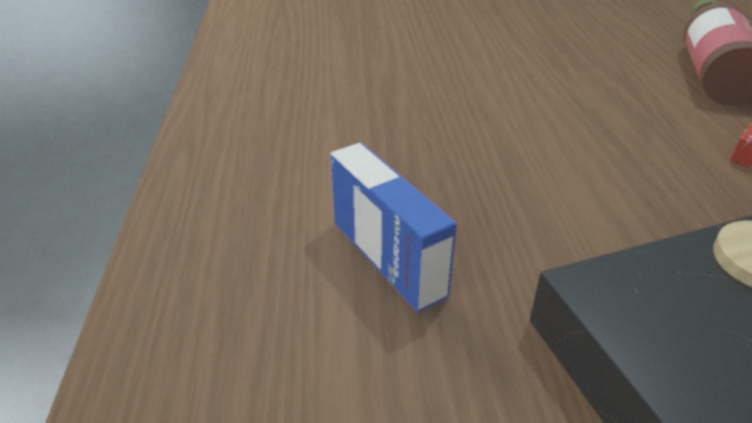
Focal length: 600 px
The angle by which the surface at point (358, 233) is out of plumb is 0°.
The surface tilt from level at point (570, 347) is 90°.
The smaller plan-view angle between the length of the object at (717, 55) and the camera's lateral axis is 76°.
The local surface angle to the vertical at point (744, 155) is 0°.
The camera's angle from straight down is 52°.
